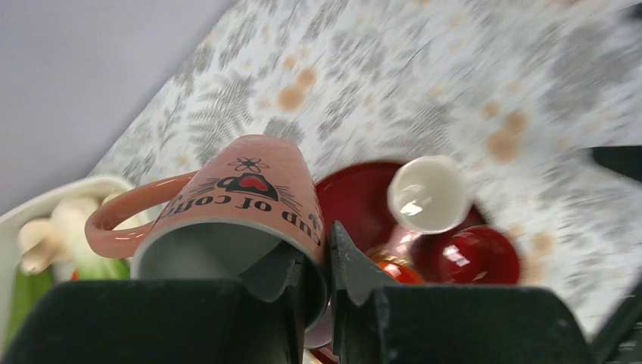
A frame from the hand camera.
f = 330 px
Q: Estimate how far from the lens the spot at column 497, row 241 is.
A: Maybe 374 millimeters.
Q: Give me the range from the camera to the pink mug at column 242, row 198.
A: I'd say 104 millimeters.
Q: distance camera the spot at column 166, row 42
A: It's 482 millimeters away.
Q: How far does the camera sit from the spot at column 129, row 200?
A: 150 millimeters.
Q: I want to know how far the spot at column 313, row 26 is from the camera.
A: Close to 506 millimeters.
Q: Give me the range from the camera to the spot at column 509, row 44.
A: Depth: 473 millimeters.
